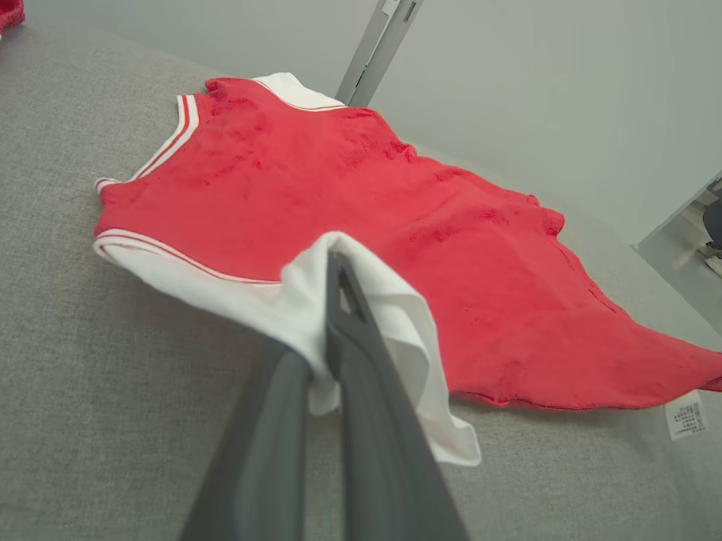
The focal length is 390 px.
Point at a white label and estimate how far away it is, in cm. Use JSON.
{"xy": [682, 411], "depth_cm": 25.1}
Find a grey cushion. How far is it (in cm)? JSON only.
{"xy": [19, 385], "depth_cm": 14.3}
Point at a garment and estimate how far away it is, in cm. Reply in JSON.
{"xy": [283, 167], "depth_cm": 29.6}
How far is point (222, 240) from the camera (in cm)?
22.1
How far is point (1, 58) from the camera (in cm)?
27.1
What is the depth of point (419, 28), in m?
0.708
